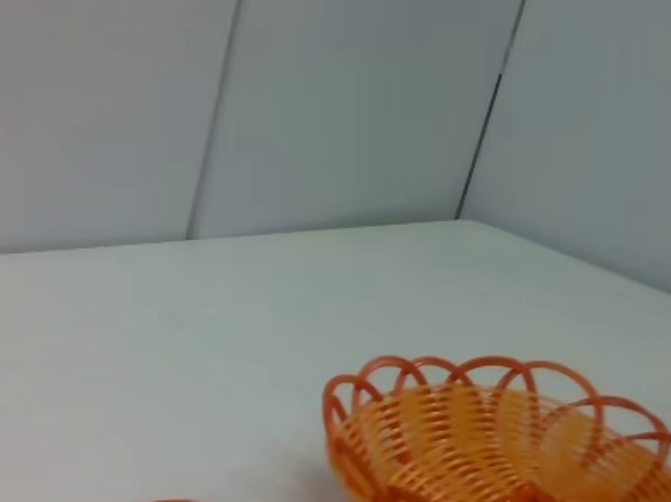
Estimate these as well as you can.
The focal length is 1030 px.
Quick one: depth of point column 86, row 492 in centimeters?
approximately 35.4 centimeters
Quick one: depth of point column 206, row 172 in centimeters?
approximately 67.0 centimeters
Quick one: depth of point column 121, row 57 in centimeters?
approximately 57.5 centimeters
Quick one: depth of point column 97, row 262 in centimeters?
approximately 58.8 centimeters
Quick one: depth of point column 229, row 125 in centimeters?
approximately 67.0 centimeters
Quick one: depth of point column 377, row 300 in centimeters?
approximately 66.0 centimeters
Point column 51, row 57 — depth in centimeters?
approximately 53.7 centimeters
